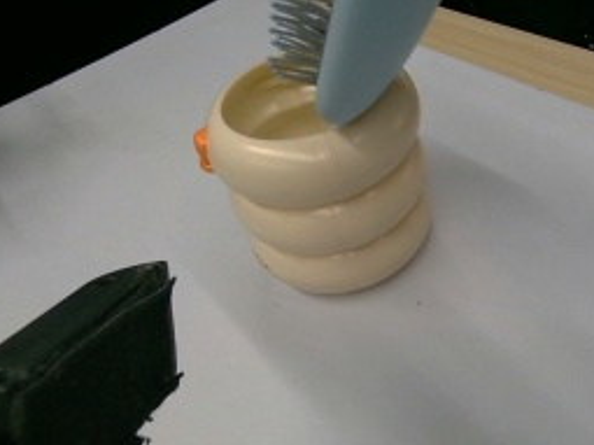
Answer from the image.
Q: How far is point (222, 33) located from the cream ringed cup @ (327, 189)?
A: 15.1 in
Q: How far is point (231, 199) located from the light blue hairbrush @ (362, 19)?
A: 5.2 in
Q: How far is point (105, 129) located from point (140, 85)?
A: 2.6 in
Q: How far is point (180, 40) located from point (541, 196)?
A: 16.3 in
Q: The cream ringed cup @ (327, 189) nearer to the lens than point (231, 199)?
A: yes
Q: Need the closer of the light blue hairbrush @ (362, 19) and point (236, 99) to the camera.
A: the light blue hairbrush @ (362, 19)
